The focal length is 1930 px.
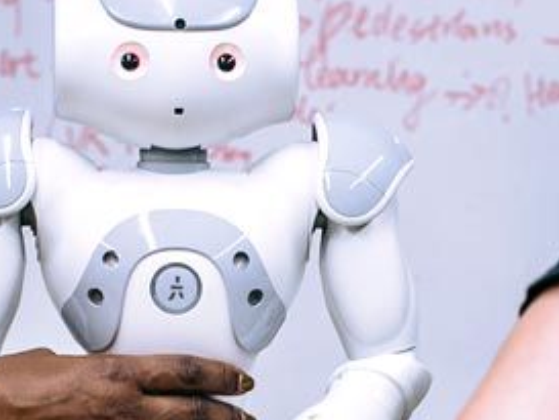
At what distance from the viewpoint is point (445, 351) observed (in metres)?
1.95

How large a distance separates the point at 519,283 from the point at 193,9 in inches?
28.6

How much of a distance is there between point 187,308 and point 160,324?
21 millimetres

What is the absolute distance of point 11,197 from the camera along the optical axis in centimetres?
135

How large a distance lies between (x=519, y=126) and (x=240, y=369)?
73cm

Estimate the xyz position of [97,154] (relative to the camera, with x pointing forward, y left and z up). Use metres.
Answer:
(1.96, 0.19, 0.06)

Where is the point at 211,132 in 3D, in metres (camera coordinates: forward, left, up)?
(1.37, 0.05, 0.06)

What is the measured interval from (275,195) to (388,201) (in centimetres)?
8

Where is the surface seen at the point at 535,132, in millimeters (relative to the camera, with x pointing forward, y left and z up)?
(1978, -261, 79)

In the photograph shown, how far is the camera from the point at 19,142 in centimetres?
137

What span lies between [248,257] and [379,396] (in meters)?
0.13

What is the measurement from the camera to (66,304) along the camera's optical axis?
136 cm

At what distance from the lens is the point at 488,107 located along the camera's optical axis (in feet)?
6.48

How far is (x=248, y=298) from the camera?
134 centimetres

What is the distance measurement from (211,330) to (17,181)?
0.17 m

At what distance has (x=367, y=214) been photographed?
1.37 metres

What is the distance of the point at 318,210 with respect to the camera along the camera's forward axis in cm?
139

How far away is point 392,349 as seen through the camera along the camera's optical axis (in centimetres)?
139
